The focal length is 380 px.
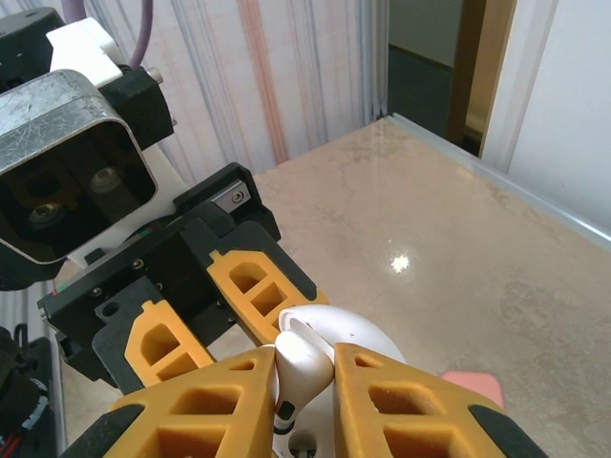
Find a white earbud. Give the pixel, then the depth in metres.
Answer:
(305,358), 0.085 metres

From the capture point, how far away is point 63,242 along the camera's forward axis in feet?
0.351

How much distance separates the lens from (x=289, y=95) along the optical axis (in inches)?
30.01

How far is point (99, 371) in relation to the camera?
153 mm

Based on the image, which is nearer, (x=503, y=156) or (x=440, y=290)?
(x=440, y=290)

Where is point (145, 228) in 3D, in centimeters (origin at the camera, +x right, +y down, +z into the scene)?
(-6.3, 0.1, 14.9)

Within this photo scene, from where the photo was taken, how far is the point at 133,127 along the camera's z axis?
0.113 m

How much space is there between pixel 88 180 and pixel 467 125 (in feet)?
2.621

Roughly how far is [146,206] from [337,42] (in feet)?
2.316

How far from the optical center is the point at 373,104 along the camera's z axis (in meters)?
0.855

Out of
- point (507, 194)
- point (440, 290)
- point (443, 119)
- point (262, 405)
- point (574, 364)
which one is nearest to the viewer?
point (262, 405)

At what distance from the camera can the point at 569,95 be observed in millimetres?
566

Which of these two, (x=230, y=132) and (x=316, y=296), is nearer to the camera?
(x=316, y=296)

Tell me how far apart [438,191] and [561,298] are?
0.812ft

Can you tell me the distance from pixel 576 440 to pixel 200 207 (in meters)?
0.429

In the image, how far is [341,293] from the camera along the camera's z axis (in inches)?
20.49

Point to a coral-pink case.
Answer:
(472, 385)

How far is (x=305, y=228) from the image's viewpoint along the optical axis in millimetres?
622

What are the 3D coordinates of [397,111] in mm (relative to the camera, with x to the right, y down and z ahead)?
(617, -755, 2450)
